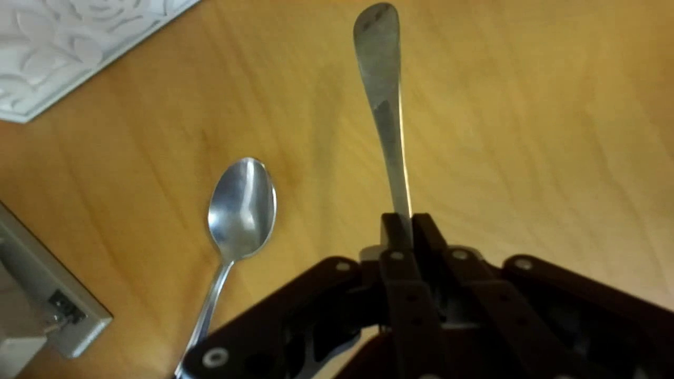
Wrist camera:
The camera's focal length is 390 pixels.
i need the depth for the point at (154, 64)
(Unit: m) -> About 0.25 metres from the camera.
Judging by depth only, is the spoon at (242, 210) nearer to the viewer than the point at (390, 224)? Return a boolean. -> False
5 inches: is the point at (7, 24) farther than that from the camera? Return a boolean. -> True
